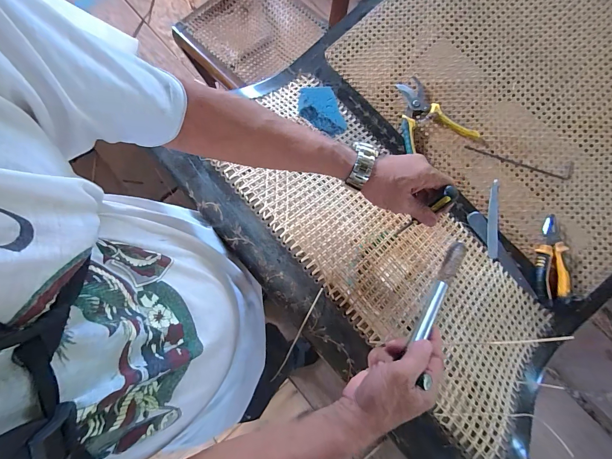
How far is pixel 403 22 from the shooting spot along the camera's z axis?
0.610m

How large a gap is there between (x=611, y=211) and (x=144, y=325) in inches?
30.19

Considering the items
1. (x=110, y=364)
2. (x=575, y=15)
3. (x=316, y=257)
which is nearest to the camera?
(x=110, y=364)

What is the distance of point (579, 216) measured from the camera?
1.782ft

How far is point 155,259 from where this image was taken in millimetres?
283

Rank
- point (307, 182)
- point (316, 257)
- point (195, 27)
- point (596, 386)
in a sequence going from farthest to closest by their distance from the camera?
point (596, 386), point (195, 27), point (307, 182), point (316, 257)

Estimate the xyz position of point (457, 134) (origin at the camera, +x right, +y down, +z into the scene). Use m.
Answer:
(0.299, -0.189, 0.575)

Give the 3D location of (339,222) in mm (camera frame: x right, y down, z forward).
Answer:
(56, -11, 488)

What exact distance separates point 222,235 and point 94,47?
0.298 m

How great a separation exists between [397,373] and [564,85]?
0.649 meters

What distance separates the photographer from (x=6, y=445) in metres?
0.143

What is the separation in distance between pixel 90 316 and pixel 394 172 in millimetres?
331

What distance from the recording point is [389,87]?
0.595 m

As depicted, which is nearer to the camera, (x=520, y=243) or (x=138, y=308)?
(x=138, y=308)

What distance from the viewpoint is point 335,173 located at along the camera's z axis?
1.206ft

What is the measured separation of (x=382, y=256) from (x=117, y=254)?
0.374m

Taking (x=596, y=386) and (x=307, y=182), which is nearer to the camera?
(x=307, y=182)

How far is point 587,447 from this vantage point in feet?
3.739

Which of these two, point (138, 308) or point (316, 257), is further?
point (316, 257)

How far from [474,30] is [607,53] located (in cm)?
25.2

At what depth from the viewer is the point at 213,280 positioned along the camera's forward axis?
0.346m

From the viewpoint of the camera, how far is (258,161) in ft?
1.197

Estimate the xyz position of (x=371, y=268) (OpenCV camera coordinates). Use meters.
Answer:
(0.106, 0.062, 0.471)
